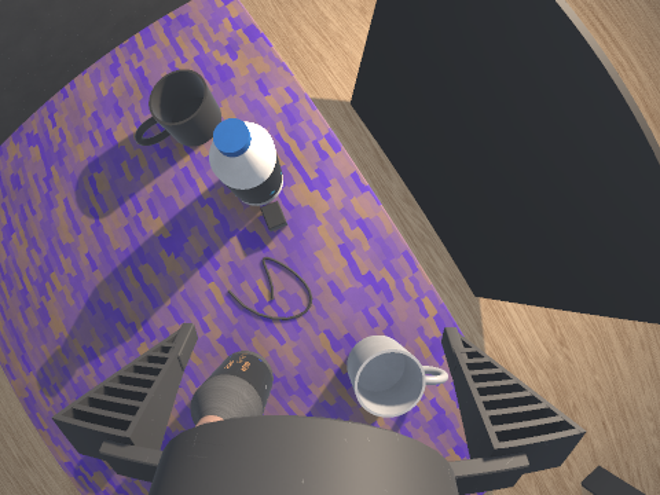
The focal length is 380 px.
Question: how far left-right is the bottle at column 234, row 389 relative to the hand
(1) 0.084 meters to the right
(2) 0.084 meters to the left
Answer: (2)

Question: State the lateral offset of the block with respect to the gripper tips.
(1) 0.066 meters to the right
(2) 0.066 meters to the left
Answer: (2)

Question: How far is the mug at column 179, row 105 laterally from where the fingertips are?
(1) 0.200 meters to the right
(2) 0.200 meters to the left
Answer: (2)

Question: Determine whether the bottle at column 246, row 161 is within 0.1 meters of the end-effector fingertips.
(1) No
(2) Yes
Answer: (1)

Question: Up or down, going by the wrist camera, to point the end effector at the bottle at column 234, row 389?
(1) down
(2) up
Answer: (1)

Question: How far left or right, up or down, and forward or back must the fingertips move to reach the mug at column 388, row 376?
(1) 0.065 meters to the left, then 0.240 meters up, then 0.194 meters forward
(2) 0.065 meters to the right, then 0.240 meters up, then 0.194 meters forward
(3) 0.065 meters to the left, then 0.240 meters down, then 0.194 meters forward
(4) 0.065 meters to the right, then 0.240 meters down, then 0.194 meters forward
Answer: (4)

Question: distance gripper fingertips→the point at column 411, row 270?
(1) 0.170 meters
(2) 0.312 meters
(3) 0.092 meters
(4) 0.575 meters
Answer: (2)

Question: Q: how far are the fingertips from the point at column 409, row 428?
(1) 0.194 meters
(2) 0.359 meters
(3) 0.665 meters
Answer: (2)

